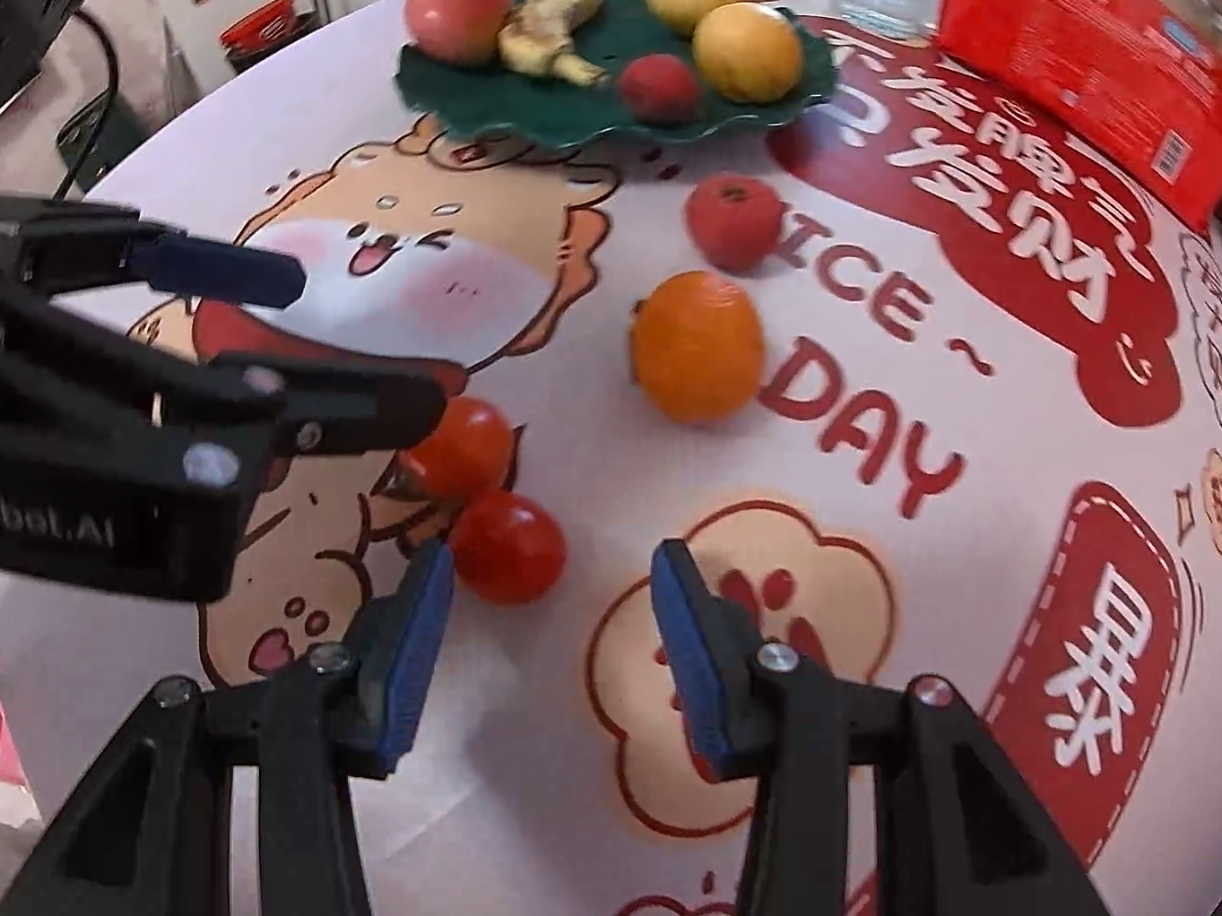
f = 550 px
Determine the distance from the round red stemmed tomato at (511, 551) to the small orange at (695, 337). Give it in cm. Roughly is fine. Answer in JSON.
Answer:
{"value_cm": 7}
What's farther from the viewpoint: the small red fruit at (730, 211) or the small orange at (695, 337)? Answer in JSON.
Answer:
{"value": "small red fruit"}
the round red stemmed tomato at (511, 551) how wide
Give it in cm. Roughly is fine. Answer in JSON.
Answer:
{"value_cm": 3}
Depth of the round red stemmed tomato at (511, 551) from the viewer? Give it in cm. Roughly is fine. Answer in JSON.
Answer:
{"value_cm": 12}
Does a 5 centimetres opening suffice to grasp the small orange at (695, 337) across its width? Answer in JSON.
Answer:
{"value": true}
